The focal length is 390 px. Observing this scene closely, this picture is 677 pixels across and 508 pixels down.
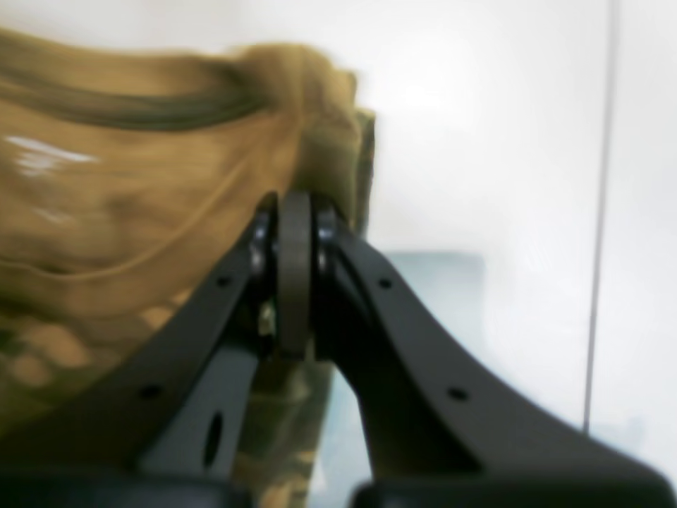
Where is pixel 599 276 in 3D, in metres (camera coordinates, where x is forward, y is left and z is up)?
(0.134, -0.084, -0.007)

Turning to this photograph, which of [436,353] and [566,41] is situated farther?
[566,41]

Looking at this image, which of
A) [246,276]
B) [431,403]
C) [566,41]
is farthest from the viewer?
[566,41]

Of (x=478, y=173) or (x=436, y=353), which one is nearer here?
(x=436, y=353)

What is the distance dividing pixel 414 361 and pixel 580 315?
0.100 meters

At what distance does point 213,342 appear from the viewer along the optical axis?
6.6cm

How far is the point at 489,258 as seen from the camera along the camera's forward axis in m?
0.140

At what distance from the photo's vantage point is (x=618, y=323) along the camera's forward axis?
13.5 centimetres

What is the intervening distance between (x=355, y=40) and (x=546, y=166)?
78 millimetres

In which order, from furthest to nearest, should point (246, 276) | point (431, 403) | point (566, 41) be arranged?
point (566, 41) > point (246, 276) > point (431, 403)

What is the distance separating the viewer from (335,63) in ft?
0.459

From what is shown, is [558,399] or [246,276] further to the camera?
[558,399]

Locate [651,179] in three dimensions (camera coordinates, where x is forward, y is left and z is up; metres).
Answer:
(0.127, -0.095, 0.023)

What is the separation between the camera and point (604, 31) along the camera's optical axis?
0.408 feet

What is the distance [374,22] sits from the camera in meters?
0.137

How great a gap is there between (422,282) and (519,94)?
70 mm

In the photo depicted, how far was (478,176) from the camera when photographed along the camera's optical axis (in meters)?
0.137

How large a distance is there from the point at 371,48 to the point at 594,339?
0.126 metres

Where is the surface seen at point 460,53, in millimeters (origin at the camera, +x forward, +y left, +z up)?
(133, -40, 67)

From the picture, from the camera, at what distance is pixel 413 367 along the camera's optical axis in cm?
6.3

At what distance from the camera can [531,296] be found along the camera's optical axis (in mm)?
139

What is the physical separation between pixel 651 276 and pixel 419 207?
75 millimetres

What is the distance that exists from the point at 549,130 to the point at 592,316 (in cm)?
6.3
